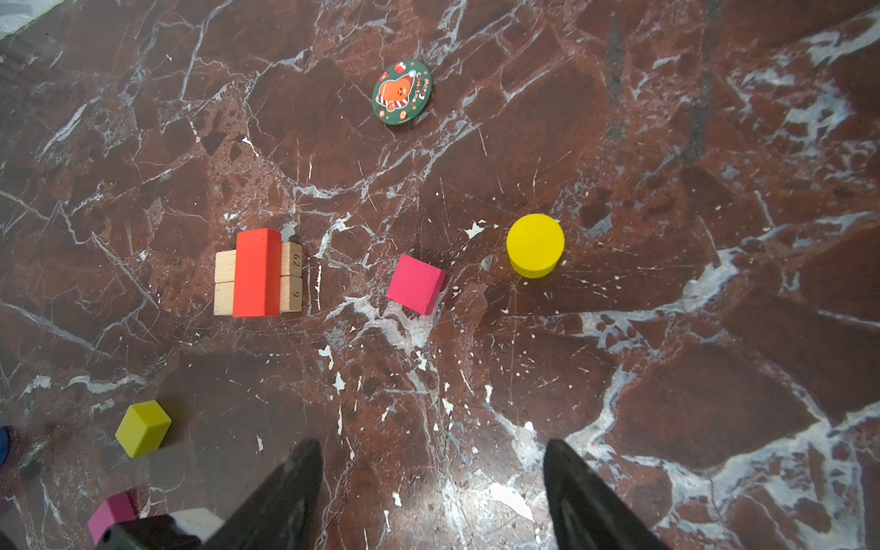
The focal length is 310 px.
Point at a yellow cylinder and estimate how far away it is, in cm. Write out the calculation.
Location: (536, 239)
Opposite edges: (526, 216), (546, 274)
Apparent size = √((546 - 526)² + (274 - 216)²) = 61 px
Real size ≈ 3.2 cm
Depth = focal length · real size / apparent size = 310 · 3.2 / 61 = 16.3 cm
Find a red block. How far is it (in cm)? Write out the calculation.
Location: (258, 249)
Opposite edges: (255, 316), (259, 229)
Apparent size = √((259 - 255)² + (316 - 229)²) = 87 px
Real size ≈ 6.0 cm
Depth = focal length · real size / apparent size = 310 · 6.0 / 87 = 21.4 cm
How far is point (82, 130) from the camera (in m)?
0.37
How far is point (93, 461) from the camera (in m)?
0.30
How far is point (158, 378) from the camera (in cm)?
28.4
